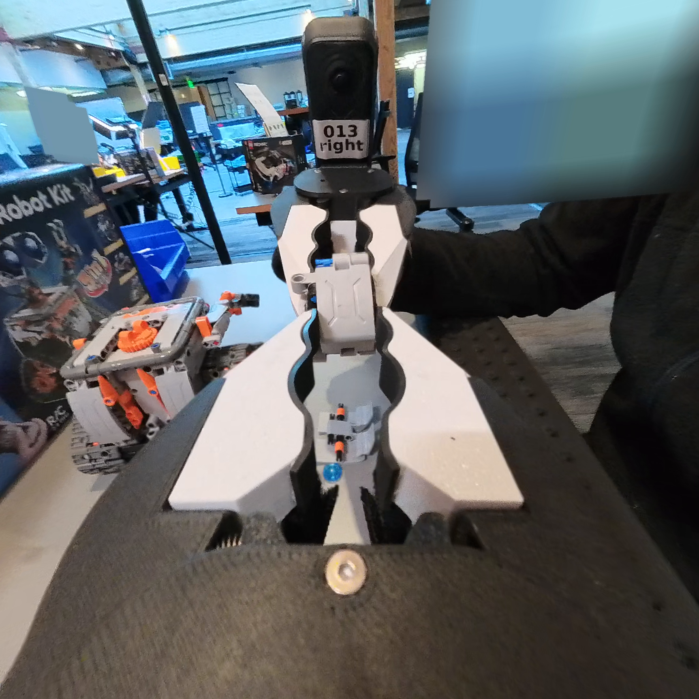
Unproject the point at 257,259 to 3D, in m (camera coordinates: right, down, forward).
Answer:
(-0.838, -0.827, 2.944)

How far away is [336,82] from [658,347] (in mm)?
278

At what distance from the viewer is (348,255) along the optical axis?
0.15 meters

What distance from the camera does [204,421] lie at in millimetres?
80

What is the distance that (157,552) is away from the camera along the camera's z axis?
0.182ft

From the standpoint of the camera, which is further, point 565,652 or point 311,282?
point 311,282

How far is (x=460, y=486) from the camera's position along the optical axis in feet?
0.21

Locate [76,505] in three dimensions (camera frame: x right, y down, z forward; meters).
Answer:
(-0.231, 0.131, 0.276)

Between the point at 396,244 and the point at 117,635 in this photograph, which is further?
the point at 396,244

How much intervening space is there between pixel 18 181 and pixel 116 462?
0.30 m

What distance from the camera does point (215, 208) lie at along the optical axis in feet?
14.93

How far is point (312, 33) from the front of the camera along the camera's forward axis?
0.18 meters

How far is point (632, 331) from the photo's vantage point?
25.3 centimetres

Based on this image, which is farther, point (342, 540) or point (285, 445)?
point (342, 540)

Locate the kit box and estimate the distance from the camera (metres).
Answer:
(23, 285), 0.316 metres

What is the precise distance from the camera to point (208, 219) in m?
1.48

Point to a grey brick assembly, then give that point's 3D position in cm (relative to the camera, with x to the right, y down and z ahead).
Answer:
(344, 309), at (-0.3, -1.8, 14.2)

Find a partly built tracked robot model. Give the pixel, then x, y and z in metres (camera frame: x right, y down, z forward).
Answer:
[128, 373], at (-0.171, 0.018, 0.251)

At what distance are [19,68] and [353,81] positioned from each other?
26.384 ft

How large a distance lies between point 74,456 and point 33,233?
9.21 inches

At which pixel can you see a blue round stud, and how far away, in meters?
[332,472], 0.269 meters
